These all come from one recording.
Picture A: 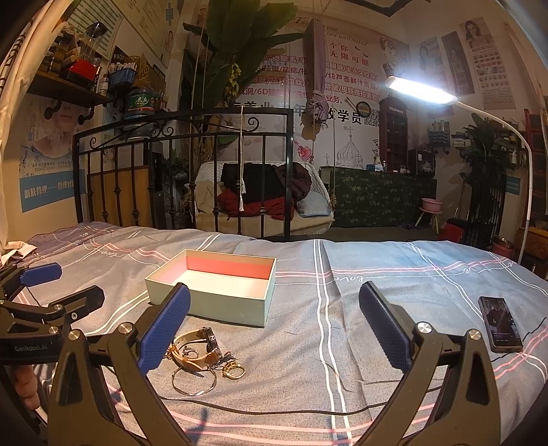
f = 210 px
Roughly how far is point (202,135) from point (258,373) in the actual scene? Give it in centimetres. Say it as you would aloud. Ninety-five centimetres
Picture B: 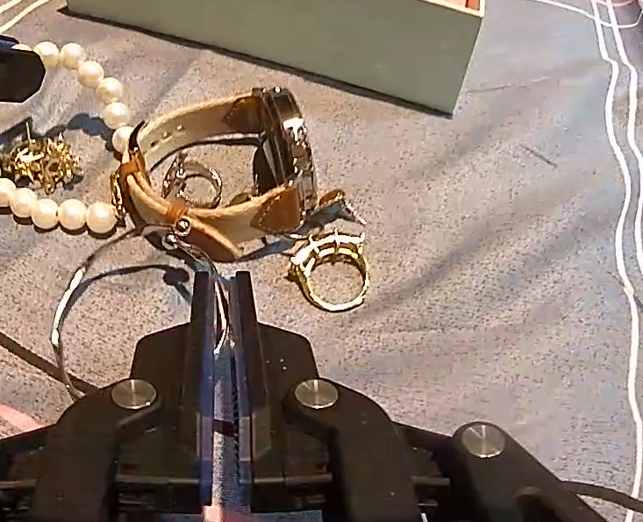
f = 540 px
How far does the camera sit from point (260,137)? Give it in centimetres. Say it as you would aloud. Nineteen centimetres
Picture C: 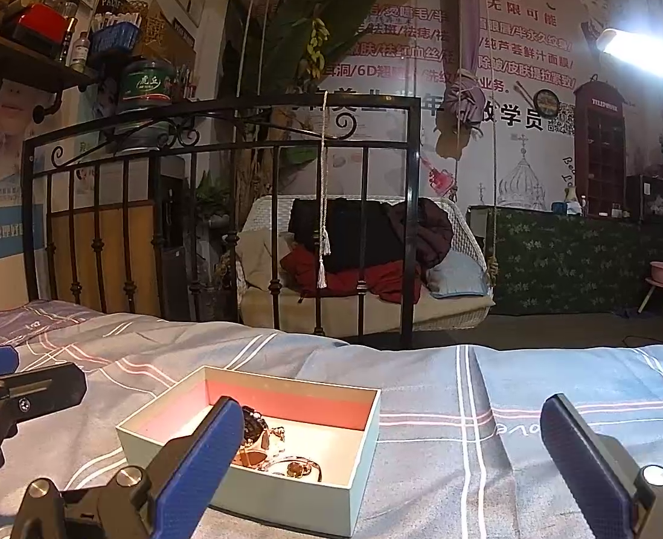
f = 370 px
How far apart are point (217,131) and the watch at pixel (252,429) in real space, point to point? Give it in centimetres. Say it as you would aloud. Two hundred thirty-nine centimetres
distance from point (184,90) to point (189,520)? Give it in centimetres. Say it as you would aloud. Two hundred thirty-seven centimetres
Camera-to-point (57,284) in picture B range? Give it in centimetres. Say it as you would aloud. Fifteen centimetres
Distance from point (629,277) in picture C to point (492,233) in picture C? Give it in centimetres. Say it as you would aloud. One hundred twenty-five centimetres
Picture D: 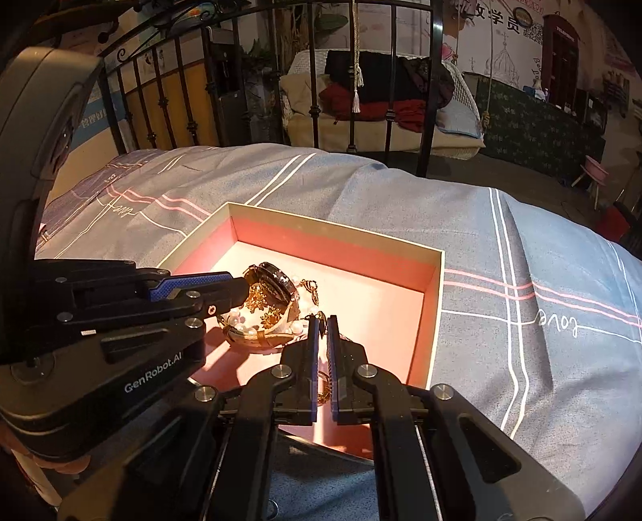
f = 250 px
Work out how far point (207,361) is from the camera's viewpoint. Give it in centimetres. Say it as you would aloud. Sixteen centimetres
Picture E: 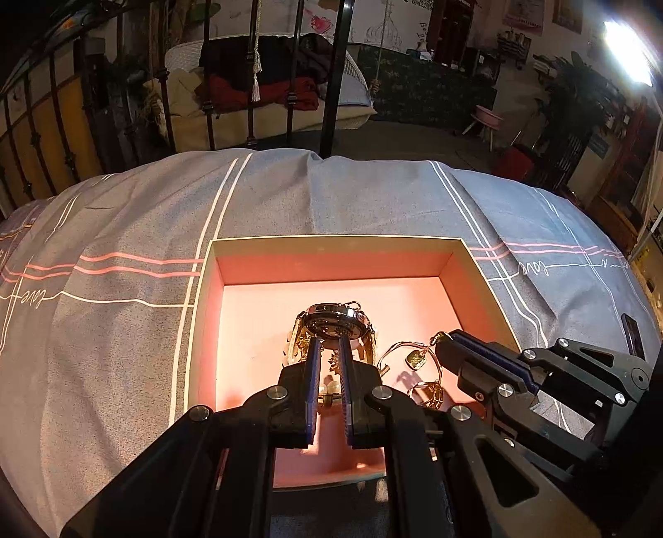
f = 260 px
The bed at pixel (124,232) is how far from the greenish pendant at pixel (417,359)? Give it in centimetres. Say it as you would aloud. Twenty-eight centimetres
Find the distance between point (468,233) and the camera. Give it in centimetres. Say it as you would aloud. Twenty-eight centimetres
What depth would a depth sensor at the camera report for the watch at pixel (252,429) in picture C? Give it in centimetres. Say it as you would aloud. Thirty-one centimetres
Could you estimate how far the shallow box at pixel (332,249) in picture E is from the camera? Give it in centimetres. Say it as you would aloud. Eighteen centimetres
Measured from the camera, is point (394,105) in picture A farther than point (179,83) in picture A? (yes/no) Yes
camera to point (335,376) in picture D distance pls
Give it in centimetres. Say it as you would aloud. Eight centimetres
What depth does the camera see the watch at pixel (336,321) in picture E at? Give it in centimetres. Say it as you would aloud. Fifteen centimetres
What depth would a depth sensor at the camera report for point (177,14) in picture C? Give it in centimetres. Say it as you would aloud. One hundred eighty-three centimetres
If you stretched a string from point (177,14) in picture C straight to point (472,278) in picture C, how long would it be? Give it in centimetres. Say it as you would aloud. Two hundred thirty-six centimetres
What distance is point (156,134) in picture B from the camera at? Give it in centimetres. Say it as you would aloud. Seventeen centimetres
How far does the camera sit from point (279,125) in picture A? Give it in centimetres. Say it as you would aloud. Two hundred fifty-six centimetres
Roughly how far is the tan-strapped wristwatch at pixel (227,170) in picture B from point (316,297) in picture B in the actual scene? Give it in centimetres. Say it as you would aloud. Six centimetres
